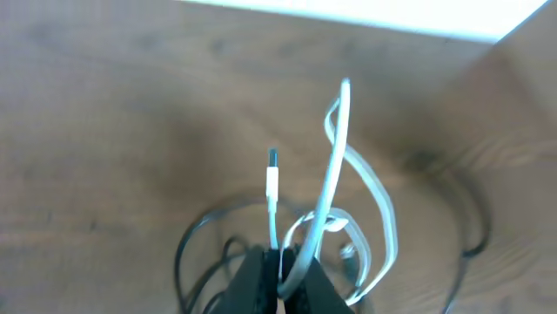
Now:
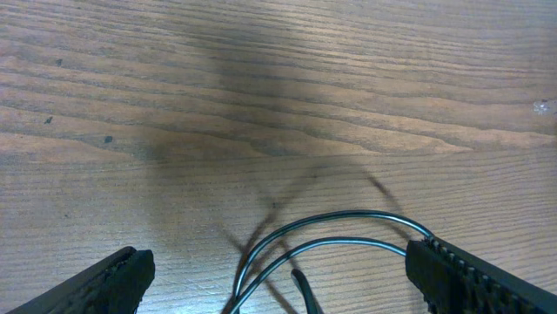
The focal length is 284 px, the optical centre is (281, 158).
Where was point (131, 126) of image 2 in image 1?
[109, 212]
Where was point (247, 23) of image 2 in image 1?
[186, 129]
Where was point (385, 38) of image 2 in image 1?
[284, 124]
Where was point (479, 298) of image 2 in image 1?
on the gripper
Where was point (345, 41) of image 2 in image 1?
[256, 130]
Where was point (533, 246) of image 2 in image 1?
[413, 249]
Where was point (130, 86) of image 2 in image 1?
[106, 185]
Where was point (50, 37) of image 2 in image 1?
[47, 161]
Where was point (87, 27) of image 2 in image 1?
[72, 150]
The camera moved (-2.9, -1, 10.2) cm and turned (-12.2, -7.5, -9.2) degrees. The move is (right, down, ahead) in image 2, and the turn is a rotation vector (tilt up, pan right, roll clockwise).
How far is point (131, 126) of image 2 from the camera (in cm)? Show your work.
Same point in image 1: (109, 212)
Lens distortion: small
Without the rotation = (109, 212) rotated by (12.2, 7.5, 9.2) degrees = (156, 126)
Disparity in x = 156 - 131 = 25 px
Pixels from centre = 156 - 281 = -125 px
Depth = (focal length * move right - pixels from centre * move ahead) / disparity = (284 * (-2.9) - (-125) * 10.2) / 25 = (-823.6 - (-1275)) / 25 = 451.4 / 25 = 18.1 cm
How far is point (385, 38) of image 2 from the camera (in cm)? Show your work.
Same point in image 1: (284, 124)
Lens distortion: small
Without the rotation = (284, 124) rotated by (12.2, 7.5, 9.2) degrees = (333, 64)
Disparity in x = 333 - 385 = -52 px
Pixels from centre = 333 - 281 = 52 px
Depth = (focal length * move right - pixels from centre * move ahead) / disparity = (284 * (-2.9) - 52 * 10.2) / (-52) = (-823.6 - 530.4) / (-52) = -1354 / (-52) = 26.0 cm
